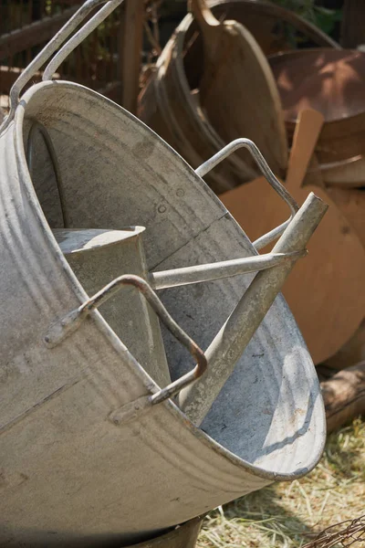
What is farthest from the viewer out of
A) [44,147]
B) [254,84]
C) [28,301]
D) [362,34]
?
[362,34]

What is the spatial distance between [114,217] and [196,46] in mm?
2264

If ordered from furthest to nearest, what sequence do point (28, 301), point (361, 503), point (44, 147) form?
point (361, 503) > point (44, 147) > point (28, 301)

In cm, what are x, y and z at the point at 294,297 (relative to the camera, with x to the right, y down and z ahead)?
(44, 9, 325)

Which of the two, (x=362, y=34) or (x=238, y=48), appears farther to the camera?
(x=362, y=34)

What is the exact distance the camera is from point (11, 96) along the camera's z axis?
1424 millimetres

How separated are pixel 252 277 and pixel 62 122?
56 centimetres

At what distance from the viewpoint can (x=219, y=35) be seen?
338 centimetres

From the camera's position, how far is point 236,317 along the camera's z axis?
4.83 ft

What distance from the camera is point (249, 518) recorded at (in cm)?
242

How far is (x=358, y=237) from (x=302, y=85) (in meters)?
0.78

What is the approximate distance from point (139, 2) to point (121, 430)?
102 inches

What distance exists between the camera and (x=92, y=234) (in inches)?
61.0

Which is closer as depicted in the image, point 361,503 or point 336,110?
point 361,503

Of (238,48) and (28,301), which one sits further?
(238,48)

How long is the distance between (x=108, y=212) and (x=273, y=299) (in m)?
0.49

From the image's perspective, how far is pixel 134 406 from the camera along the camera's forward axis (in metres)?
1.18

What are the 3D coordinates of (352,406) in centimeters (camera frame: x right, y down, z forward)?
(59, 46, 288)

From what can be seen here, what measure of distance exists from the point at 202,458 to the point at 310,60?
2916mm

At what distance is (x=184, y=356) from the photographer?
1.89 m

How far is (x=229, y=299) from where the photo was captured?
1.88 metres

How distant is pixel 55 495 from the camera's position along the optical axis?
1.29m

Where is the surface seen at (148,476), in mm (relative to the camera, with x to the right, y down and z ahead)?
(-53, 312, 1278)
